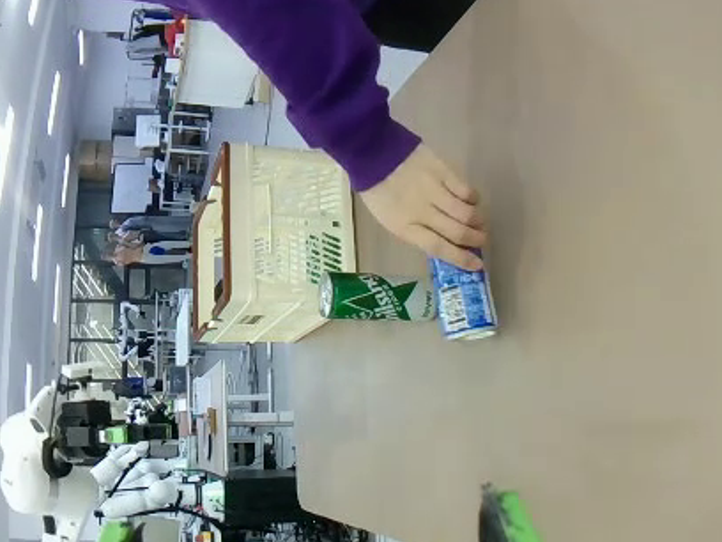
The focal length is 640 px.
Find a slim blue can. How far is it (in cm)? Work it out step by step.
Position in the image: (466, 300)
Opposite edges: (459, 268), (467, 338)
Apparent span = √((467 − 459)² + (338 − 268)²) = 70 px
Physical span ≈ 6.8 cm
Depth = focal length × physical span / apparent span = 640 × 6.8 / 70 = 62.2 cm
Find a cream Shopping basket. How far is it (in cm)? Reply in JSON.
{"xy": [269, 243], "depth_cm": 90.7}
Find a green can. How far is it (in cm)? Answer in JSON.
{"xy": [368, 296], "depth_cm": 69.7}
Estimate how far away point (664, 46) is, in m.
0.398
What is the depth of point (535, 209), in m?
0.573
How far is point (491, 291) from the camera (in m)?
0.641
